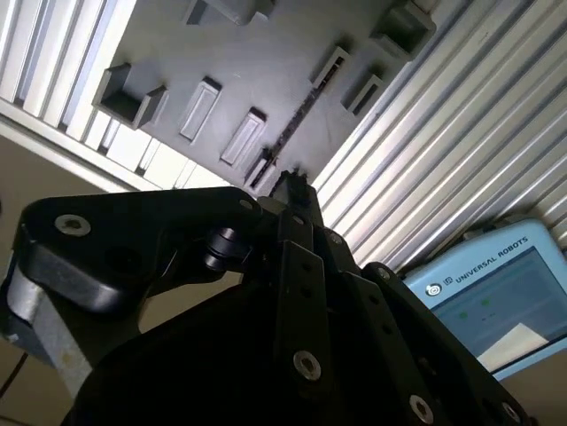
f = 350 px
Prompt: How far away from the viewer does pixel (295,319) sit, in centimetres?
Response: 7.3 cm.

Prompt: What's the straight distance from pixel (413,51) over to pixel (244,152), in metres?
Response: 0.162 m.

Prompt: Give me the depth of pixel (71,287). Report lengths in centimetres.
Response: 6.8 cm.

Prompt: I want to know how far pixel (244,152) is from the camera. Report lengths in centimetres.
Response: 32.6 cm.

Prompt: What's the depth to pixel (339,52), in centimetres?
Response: 27.3 cm.

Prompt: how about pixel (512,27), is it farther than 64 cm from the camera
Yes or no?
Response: No.

